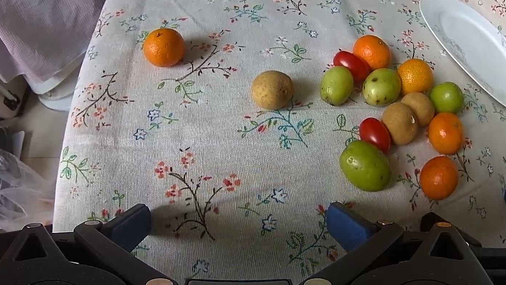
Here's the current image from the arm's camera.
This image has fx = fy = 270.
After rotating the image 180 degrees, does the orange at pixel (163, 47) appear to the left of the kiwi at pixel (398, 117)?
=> no
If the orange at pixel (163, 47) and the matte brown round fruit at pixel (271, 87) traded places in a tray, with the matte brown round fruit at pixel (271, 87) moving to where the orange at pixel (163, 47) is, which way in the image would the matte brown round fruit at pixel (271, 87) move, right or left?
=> left
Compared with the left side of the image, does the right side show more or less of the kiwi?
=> more
